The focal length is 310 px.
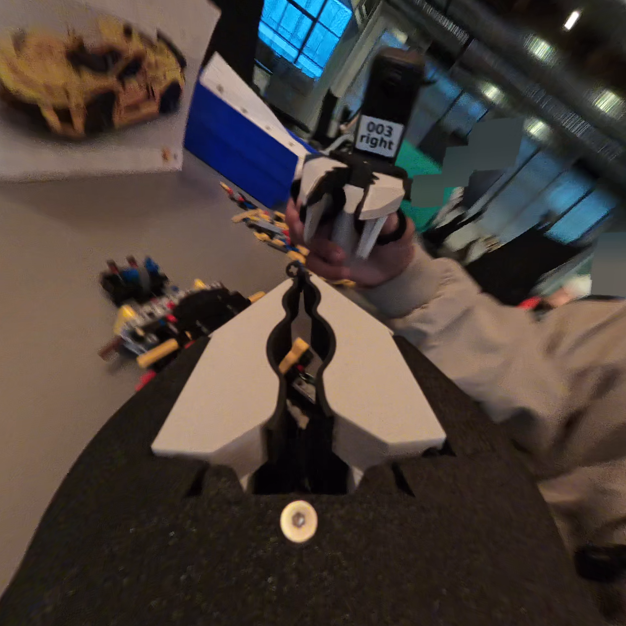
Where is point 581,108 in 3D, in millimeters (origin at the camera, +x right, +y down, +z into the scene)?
(3532, -2706, 4115)

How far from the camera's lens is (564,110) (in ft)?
14.240

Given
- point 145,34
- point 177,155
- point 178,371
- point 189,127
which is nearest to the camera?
point 178,371

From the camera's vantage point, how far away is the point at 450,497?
0.189 ft

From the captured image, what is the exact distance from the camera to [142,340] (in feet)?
0.623

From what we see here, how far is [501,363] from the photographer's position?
0.357 metres

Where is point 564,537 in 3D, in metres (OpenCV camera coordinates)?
(0.230, 0.205, 0.293)

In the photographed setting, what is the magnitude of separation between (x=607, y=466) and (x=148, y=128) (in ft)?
1.951

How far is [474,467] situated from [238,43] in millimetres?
1710

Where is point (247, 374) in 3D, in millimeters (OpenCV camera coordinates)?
(-18, 16, 82)

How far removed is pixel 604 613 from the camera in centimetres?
23.4

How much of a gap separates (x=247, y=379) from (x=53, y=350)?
0.162 metres

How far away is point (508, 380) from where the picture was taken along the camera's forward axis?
0.355m

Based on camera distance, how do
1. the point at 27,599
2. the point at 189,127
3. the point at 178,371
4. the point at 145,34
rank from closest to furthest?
the point at 27,599, the point at 178,371, the point at 145,34, the point at 189,127

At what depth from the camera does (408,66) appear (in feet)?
0.783

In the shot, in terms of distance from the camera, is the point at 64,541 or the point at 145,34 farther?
the point at 145,34

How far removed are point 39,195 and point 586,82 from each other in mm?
5798

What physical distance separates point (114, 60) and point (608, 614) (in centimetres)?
59.8

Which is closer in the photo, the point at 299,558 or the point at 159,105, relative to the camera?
the point at 299,558

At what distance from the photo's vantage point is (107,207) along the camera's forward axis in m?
0.290

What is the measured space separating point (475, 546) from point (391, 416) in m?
0.027

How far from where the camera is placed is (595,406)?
331 millimetres

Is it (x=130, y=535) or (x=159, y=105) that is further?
(x=159, y=105)
